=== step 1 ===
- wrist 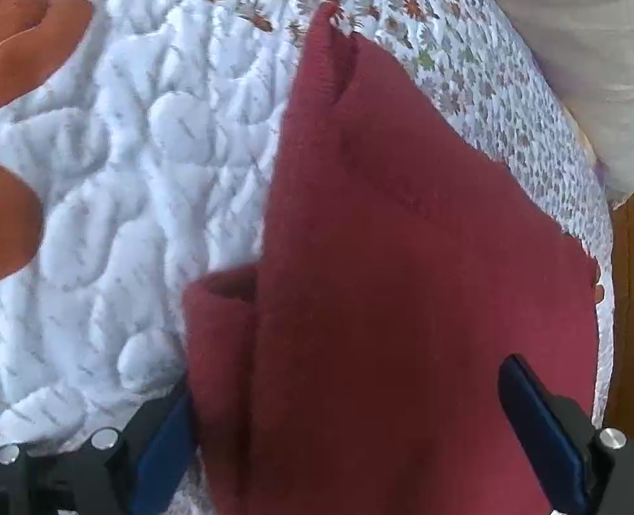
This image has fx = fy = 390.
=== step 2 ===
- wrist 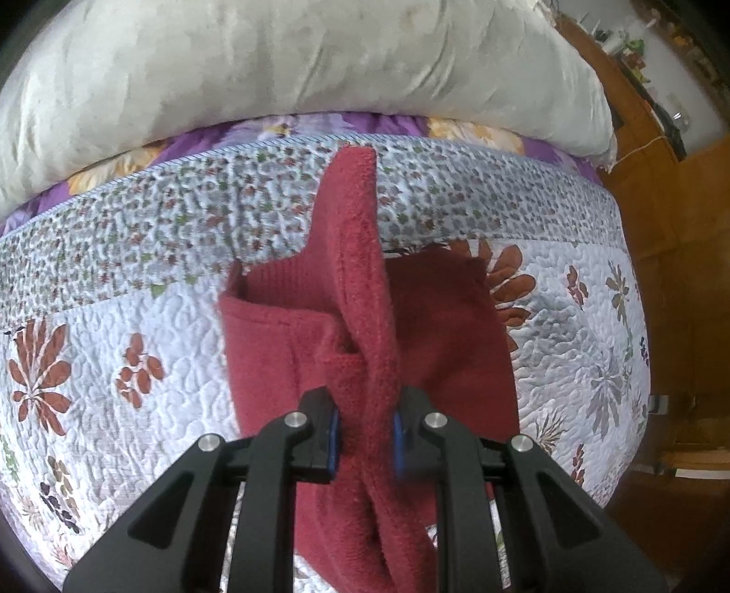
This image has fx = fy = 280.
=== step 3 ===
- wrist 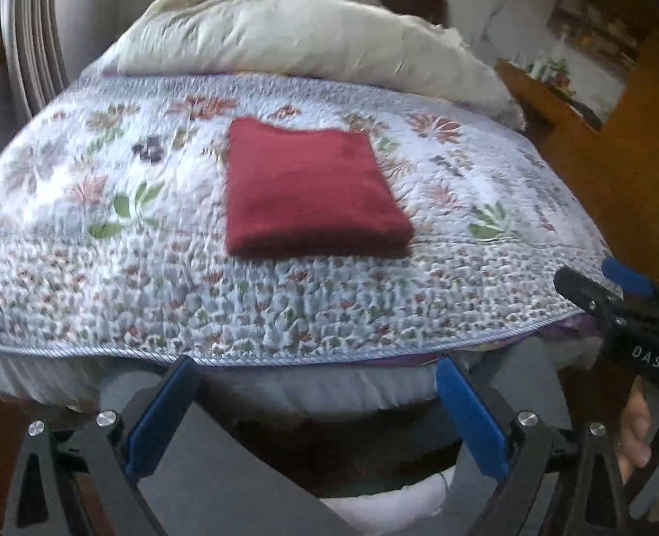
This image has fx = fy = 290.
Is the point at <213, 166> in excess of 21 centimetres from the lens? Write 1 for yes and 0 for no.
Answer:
1
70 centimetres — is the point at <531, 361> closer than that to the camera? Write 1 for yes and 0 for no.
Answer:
1
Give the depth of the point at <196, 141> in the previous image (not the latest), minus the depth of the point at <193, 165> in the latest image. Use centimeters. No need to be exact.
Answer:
-12 centimetres
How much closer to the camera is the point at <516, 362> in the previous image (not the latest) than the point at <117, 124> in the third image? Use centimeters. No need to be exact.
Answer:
13 centimetres
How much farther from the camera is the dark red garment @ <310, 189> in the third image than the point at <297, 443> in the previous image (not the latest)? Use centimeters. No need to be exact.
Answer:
29 centimetres
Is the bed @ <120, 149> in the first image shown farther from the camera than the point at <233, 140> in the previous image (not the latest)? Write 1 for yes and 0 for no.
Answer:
0
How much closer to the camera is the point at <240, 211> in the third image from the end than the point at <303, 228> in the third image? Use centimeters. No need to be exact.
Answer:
23 centimetres
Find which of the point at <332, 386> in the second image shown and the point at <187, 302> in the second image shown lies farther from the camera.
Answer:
the point at <187, 302> in the second image shown
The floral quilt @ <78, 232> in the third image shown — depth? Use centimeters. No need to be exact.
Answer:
30 centimetres
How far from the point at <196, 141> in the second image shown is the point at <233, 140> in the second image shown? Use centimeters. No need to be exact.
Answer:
5 centimetres
